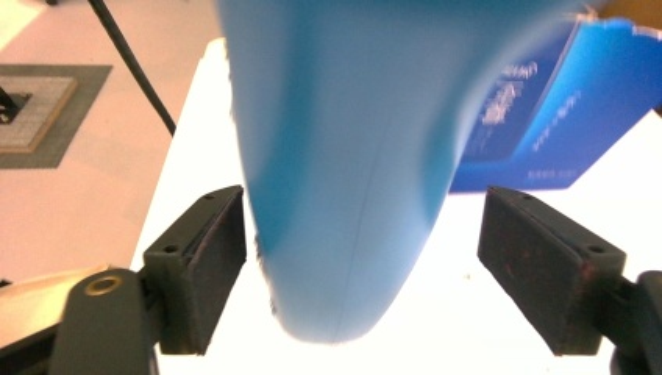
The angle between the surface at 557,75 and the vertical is 1 degree.
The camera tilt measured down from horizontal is 51 degrees.
